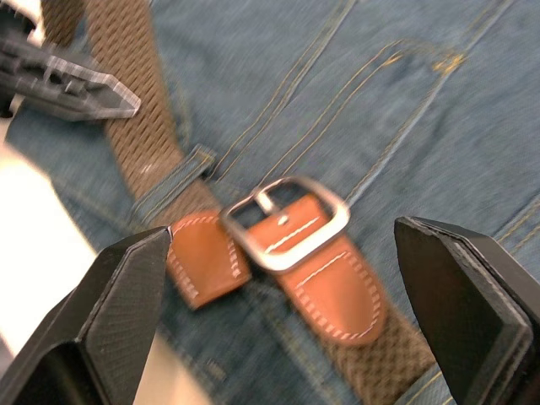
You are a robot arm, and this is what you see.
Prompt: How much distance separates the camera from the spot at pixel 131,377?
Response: 7.1 centimetres.

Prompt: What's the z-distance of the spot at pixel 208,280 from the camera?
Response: 13.4 centimetres.

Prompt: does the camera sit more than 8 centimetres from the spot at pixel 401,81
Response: Yep.

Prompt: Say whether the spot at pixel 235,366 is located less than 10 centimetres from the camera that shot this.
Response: Nope.

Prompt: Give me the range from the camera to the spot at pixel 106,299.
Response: 6.3 centimetres.

